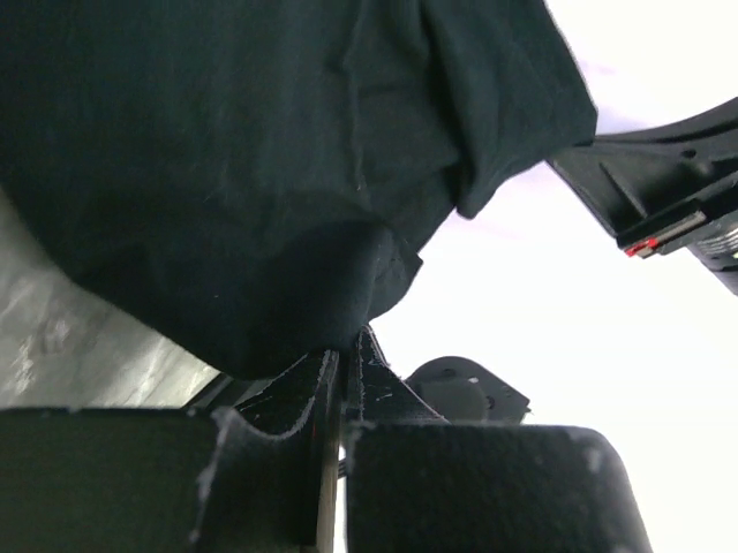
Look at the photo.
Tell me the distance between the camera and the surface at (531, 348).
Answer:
About 56.1 cm.
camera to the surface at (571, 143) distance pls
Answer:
About 27.1 cm.
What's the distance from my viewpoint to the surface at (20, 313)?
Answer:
About 9.1 cm.
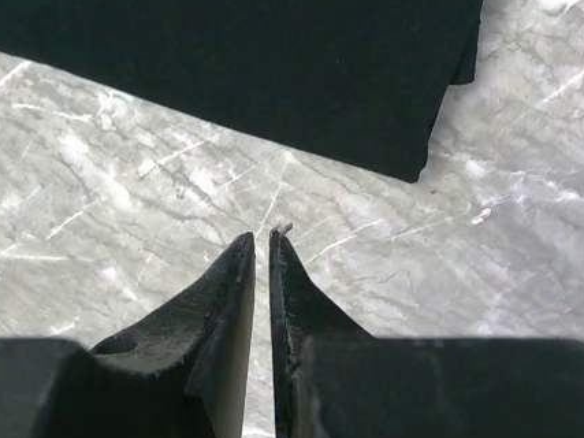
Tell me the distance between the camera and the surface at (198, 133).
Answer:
About 23.9 cm.
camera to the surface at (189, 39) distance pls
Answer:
About 21.9 cm.
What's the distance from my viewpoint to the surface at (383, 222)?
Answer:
About 23.1 cm.
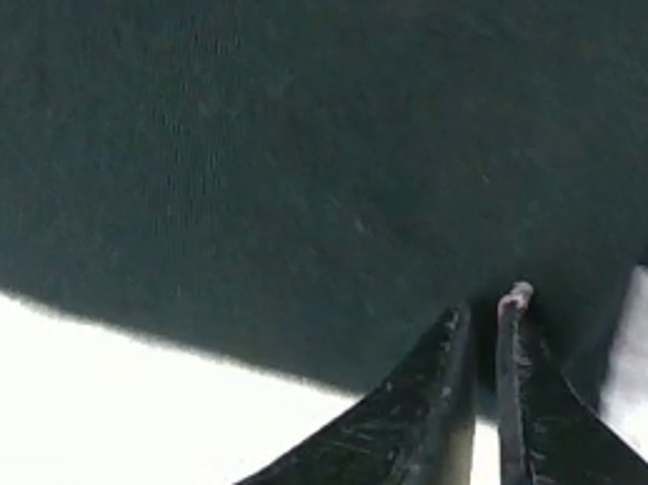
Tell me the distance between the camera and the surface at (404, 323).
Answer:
About 15.8 cm.
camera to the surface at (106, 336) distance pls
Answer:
About 20.9 cm.
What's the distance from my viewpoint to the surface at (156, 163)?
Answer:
About 15.8 cm.
